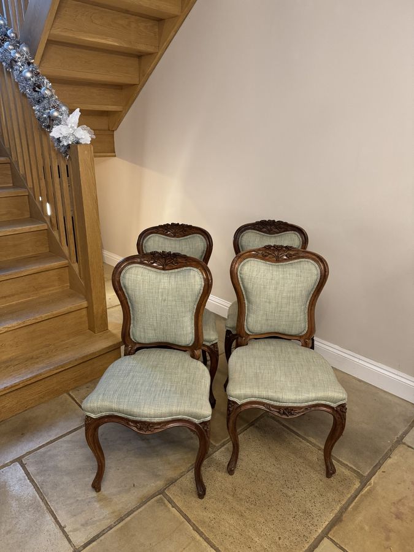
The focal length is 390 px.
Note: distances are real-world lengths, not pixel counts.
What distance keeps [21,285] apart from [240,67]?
212cm

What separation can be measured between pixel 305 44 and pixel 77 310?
2.18 m

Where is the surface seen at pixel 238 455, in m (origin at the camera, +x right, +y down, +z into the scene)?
(0.16, 0.88, 1.89)

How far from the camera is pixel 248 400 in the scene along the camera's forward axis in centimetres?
169

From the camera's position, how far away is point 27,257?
2693mm

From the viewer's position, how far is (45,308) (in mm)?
2406

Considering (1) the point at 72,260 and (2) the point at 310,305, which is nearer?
(2) the point at 310,305

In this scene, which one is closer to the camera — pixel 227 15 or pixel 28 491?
pixel 28 491

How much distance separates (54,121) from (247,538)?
228cm

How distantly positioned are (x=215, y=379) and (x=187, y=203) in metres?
1.63

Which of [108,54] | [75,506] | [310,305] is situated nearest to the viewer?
[75,506]

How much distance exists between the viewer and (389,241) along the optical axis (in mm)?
2246

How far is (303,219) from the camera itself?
2629 millimetres

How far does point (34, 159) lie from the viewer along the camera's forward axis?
2.59 meters

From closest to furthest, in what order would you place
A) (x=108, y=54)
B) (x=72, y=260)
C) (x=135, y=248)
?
(x=72, y=260) < (x=108, y=54) < (x=135, y=248)

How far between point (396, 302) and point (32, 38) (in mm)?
2889

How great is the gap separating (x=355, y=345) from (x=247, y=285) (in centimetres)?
104

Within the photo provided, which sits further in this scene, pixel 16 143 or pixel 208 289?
pixel 16 143

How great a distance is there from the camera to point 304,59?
2385mm

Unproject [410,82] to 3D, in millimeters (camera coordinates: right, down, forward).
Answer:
(1050, -997, 1991)

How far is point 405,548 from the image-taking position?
1480mm

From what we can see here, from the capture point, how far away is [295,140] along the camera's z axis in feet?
8.35

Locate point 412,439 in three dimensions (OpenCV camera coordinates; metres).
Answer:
(1.08, 0.86, 2.03)
